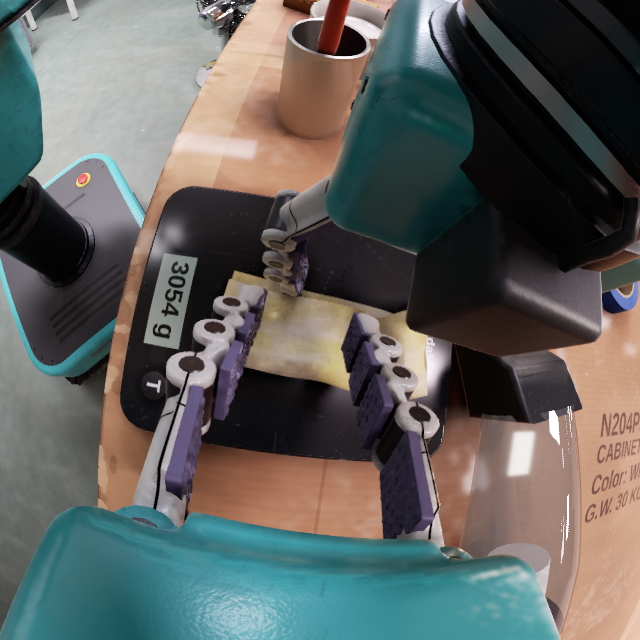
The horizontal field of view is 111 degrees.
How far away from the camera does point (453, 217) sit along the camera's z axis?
6.2 centimetres

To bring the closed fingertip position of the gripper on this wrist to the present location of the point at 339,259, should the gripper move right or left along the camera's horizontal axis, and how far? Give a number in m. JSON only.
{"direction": "right", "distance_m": 0.020}

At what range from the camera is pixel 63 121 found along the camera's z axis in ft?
3.11

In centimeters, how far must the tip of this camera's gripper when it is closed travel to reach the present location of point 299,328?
5.0

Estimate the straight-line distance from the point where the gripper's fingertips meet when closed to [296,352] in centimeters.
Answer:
4.5

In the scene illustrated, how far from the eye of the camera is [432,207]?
61mm

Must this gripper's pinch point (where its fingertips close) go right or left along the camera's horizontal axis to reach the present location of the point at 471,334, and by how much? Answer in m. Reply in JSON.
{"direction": "right", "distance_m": 0.039}

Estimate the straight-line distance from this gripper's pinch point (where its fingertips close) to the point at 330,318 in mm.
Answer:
56

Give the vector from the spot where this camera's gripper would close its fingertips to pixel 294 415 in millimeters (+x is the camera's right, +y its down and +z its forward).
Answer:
(-9, 51, 46)

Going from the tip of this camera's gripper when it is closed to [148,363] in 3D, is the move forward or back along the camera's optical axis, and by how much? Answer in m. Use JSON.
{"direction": "forward", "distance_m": 0.035}

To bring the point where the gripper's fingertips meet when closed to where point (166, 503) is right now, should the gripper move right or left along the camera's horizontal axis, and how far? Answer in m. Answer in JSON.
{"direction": "left", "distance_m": 0.025}

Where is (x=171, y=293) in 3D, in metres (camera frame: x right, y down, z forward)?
(-0.094, -0.017, 0.194)

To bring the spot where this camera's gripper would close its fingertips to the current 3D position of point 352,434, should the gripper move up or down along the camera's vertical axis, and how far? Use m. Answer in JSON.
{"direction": "down", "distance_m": 0.065}

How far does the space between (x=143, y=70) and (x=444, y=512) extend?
1801 mm

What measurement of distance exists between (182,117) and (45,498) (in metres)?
1.49

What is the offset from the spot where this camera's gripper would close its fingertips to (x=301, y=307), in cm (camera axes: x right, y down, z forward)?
(-0.4, -1.6, 5.2)

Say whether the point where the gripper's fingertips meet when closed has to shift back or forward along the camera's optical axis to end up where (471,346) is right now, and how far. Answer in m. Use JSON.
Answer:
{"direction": "back", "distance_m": 0.074}

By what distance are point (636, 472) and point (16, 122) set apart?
98.8 centimetres

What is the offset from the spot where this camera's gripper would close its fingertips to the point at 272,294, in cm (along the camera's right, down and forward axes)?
(-2.3, -2.4, 5.5)

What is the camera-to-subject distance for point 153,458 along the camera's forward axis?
6.4cm
